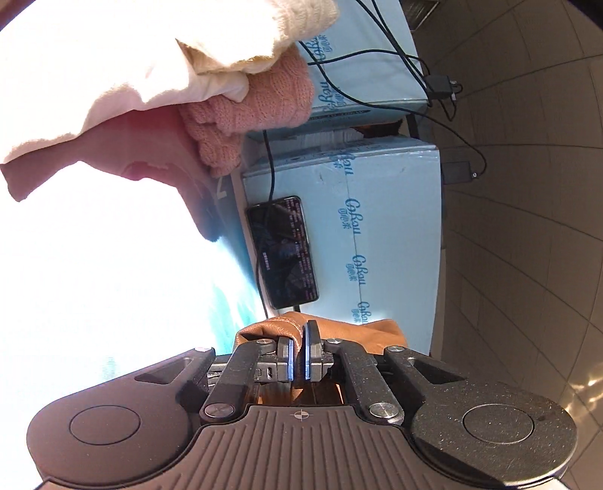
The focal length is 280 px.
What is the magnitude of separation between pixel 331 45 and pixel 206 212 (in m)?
0.283

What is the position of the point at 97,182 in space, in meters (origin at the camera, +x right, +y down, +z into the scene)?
(-0.095, -0.035, 0.102)

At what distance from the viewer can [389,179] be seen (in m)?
0.353

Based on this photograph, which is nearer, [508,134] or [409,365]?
[409,365]

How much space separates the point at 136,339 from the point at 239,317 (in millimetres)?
156

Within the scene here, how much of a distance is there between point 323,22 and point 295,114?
3.66 inches

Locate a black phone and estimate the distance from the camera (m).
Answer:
(283, 251), 0.383 m

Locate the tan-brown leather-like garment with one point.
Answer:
(332, 332)

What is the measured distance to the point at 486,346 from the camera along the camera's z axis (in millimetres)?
2862

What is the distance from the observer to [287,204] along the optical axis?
1.185 ft

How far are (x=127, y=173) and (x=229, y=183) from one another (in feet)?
0.587

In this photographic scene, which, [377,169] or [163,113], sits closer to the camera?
[163,113]

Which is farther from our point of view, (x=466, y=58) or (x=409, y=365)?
(x=466, y=58)

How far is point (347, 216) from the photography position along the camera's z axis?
0.378 m

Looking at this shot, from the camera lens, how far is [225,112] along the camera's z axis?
186 mm

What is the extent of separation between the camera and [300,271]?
39.9cm

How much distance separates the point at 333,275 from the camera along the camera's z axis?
1.381 feet

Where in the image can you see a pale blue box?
[396,234]

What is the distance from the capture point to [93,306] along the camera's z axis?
0.092 m

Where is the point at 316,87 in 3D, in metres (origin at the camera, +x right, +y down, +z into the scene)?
(0.018, -0.222, 0.315)
